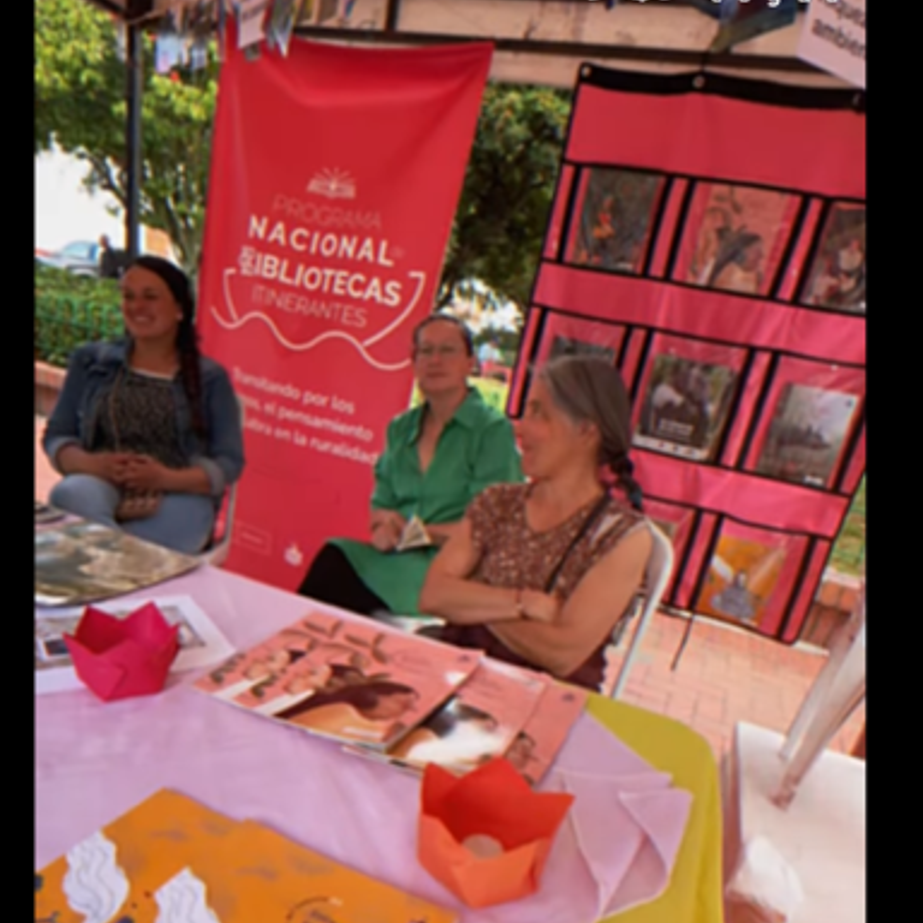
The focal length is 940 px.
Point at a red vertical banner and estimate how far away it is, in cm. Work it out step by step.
Pixel: (325, 268)
Edge pixels: (277, 585), (359, 51)
Size in the image = sqrt((359 - 277)**2 + (585 - 51)**2) = 540 px
Actual size ~ 164.1 cm
Depth = focal length * actual size / size in the image = 940 * 164.1 / 540 = 285.7 cm
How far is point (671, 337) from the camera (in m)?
2.785
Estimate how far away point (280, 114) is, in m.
2.867
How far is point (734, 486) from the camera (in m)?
2.812
